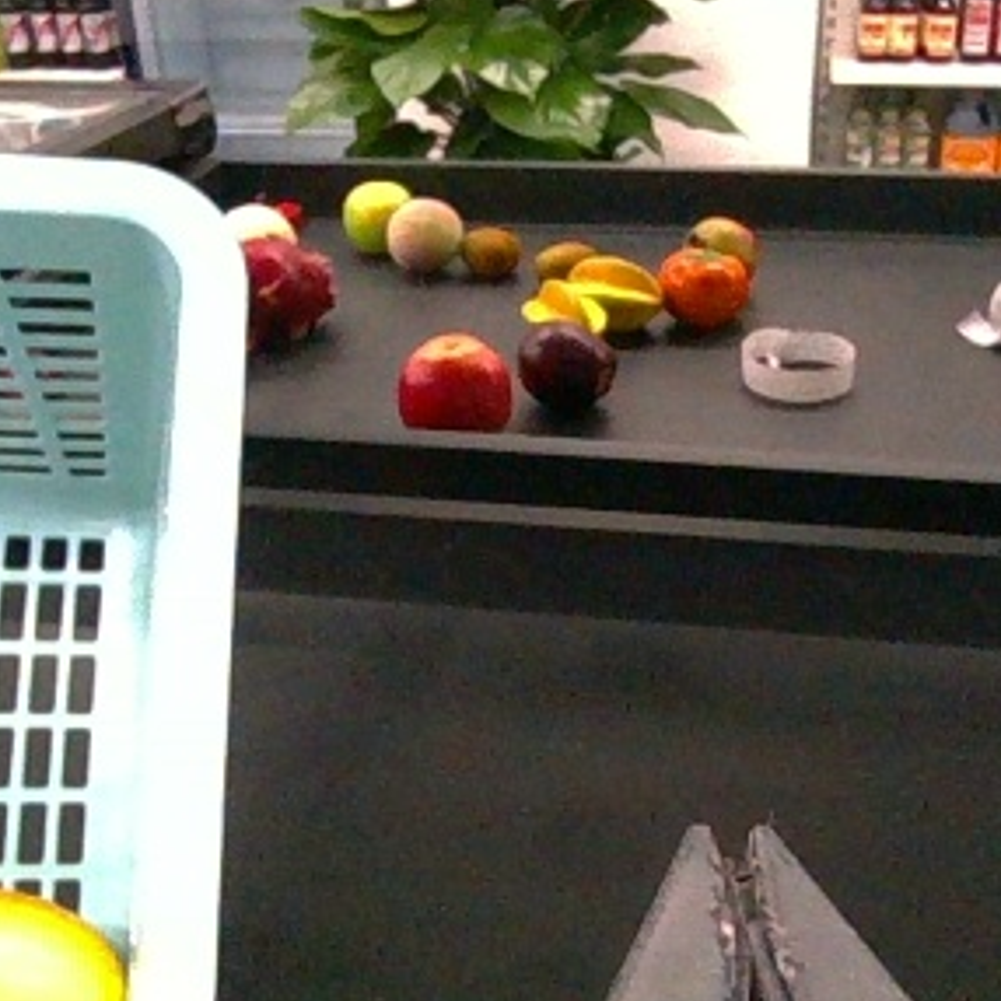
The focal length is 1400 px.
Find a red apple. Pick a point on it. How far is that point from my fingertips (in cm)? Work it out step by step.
Where the fingertips would meet: at (691, 862), depth ≈ 10.0 cm
Red apple: at (453, 390), depth ≈ 108.7 cm
Forward = object depth − fingertip depth = 108.7 − 10.0 = 98.7 cm
Right of the fingertips ≈ -10.8 cm
Down from the fingertips ≈ -14.6 cm
Distance = √(forward² + right² + down²) = √(98.7² + (-10.8)² + (-14.6)²) = 100.4 cm
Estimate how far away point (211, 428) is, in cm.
35.4
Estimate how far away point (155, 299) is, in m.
0.395
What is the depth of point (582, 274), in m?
1.298
